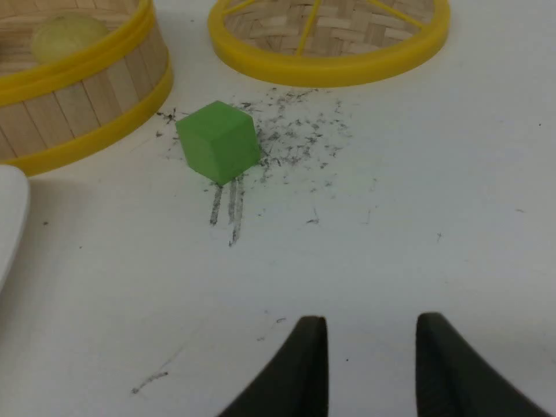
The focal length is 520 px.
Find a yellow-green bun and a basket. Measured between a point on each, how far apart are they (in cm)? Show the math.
Yellow-green bun: pixel (66, 36), depth ~ 36.2 cm
Basket: pixel (54, 116), depth ~ 33.1 cm
Gap in the image plane ~ 6.2 cm
Depth gap = 36.2 - 33.1 = 3.1 cm
Straight-line distance = sqrt(gap in the image plane**2 + depth gap**2) = sqrt(6.2**2 + 3.1**2) = 6.9 cm
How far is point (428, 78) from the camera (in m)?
0.422
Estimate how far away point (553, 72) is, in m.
0.422
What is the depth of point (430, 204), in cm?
31.2
